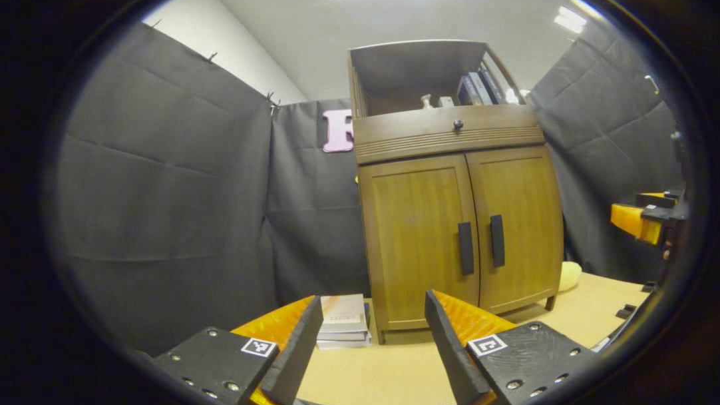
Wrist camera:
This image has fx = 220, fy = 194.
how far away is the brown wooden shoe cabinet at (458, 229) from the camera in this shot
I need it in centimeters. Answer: 51.4 cm
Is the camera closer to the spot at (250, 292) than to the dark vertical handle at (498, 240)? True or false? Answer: False
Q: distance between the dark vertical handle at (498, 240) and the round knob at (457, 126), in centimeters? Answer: 38.8 cm
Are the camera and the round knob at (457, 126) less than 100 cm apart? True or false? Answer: True
